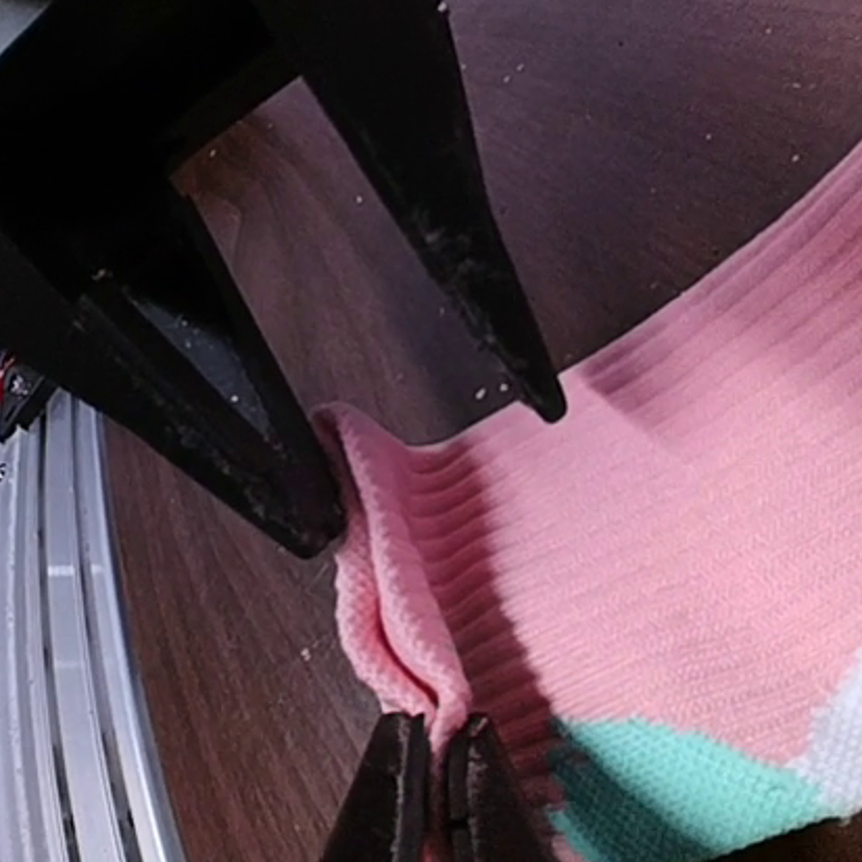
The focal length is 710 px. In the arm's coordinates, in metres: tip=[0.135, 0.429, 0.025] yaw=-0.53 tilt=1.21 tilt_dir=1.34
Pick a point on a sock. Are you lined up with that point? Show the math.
Sock: pixel (752, 597)
Spot straight below the gripper: (492, 751)
Offset right in the image ≈ 0.045 m
Offset up in the image ≈ 0.012 m
Image right, in the arm's axes = (cos(yaw), sin(yaw)) = (cos(-0.53), sin(-0.53)) = (0.863, -0.506)
Image up, in the arm's axes = (-sin(yaw), cos(yaw)) = (0.506, 0.863)
Move = offset right × image right + offset up × image up = 0.045 × (0.863, -0.506) + 0.012 × (0.506, 0.863) = (0.045, -0.012) m
Target = tip + move = (0.135, 0.429) + (0.045, -0.012) = (0.180, 0.417) m
Distance to move = √(0.045² + (-0.012)²) = 0.047 m
Lined up (within 0.02 m)? 0.047 ≥ 0.02, so no
